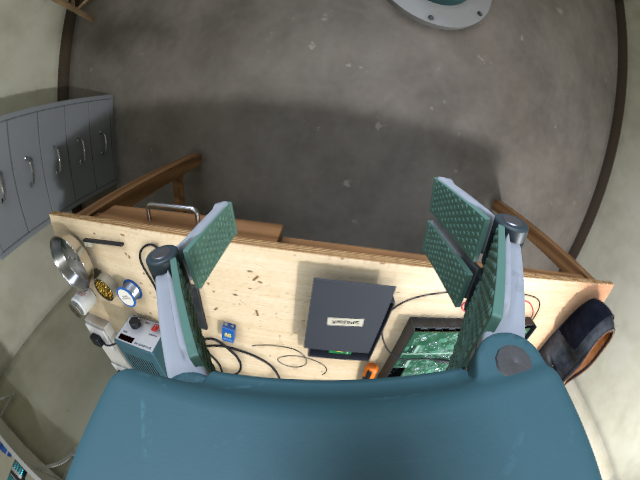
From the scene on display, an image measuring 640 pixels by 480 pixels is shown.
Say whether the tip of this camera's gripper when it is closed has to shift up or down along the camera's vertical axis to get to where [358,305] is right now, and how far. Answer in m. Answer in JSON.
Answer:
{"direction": "down", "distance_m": 0.116}

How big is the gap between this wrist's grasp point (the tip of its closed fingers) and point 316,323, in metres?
0.28

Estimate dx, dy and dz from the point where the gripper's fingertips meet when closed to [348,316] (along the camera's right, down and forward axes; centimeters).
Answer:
(3.8, 13.8, 22.3)

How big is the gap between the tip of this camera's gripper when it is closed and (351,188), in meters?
0.96

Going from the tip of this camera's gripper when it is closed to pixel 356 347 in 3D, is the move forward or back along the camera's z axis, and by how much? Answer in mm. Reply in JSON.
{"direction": "forward", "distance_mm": 264}

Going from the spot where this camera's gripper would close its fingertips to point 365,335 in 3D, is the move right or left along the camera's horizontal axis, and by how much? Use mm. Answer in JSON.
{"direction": "right", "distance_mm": 72}

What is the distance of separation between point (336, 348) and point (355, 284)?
0.519 feet

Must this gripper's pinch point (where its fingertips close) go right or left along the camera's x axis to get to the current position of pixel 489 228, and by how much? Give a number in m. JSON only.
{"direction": "right", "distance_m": 0.082}

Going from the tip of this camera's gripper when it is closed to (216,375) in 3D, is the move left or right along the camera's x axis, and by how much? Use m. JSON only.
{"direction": "left", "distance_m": 0.031}

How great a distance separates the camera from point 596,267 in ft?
3.10

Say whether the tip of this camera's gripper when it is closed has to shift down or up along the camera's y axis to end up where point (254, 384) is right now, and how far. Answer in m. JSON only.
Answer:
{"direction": "down", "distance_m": 0.045}

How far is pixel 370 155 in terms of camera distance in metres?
1.03

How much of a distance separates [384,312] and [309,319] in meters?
0.12

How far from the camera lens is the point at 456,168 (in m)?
1.03

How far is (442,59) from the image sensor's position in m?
0.79

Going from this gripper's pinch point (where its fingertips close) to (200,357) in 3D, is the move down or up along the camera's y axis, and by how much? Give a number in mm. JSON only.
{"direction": "down", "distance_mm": 51}

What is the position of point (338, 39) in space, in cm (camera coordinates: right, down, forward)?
(7.3, -79.4, 78.7)

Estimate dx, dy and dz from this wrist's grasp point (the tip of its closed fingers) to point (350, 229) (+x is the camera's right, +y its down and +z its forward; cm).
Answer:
(13.7, -3.6, 102.8)

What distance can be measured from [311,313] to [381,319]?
11.7 cm

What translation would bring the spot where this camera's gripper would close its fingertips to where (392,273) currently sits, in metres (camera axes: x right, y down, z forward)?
(0.107, 0.067, 0.215)
